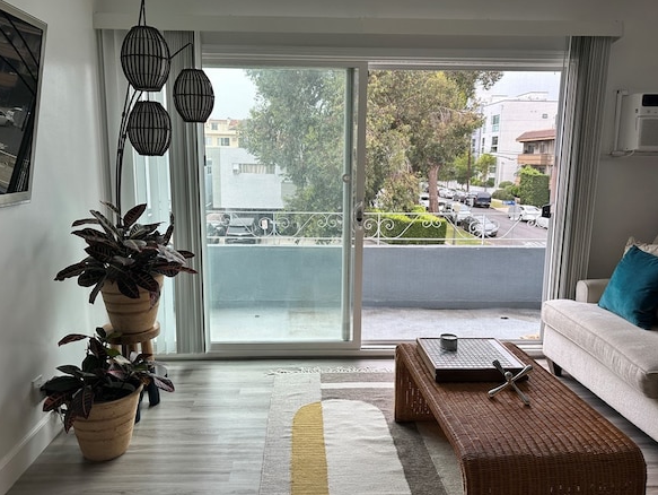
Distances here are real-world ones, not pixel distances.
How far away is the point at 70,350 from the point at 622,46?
392cm

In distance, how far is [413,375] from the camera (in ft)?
7.10

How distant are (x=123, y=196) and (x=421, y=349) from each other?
217cm

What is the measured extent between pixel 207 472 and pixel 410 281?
3.34m

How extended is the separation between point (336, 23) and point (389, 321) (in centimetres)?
267

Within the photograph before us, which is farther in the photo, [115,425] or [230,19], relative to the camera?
[230,19]

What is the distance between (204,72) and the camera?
290cm

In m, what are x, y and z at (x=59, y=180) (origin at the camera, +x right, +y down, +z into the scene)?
(-1.40, -0.35, 2.50)

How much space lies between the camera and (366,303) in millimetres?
5120

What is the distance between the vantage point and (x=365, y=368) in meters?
3.27

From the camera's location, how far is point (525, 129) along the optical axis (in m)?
4.77

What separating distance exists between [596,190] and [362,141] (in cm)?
164

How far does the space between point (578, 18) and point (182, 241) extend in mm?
2999

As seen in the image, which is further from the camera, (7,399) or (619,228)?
(619,228)

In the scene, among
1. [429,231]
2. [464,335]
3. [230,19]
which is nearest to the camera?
[230,19]

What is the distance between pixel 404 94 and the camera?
16.0 feet

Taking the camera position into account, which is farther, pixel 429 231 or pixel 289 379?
pixel 429 231

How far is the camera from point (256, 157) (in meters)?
3.31

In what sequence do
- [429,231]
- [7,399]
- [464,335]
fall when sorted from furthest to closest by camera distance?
[429,231], [464,335], [7,399]

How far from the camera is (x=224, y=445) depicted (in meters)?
2.38

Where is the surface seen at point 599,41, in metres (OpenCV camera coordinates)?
(1.73, -1.31, 3.13)

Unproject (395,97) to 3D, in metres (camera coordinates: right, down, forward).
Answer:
(0.67, -1.50, 4.89)

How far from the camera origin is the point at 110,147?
3.11 meters
